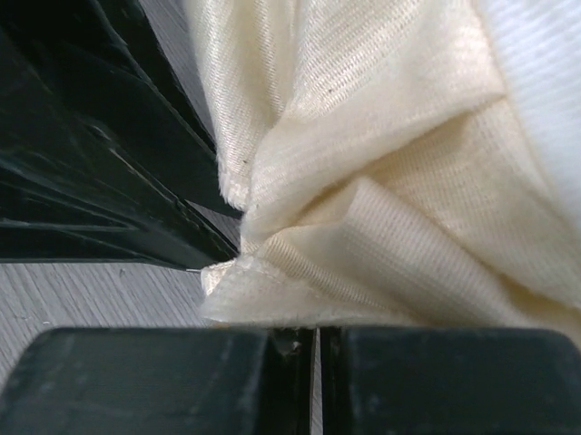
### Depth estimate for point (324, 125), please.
7.0cm

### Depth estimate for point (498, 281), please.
6.9cm

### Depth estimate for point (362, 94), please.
6.6cm

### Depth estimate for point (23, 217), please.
10.9cm

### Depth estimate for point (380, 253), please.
7.2cm

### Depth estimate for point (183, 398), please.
3.2cm

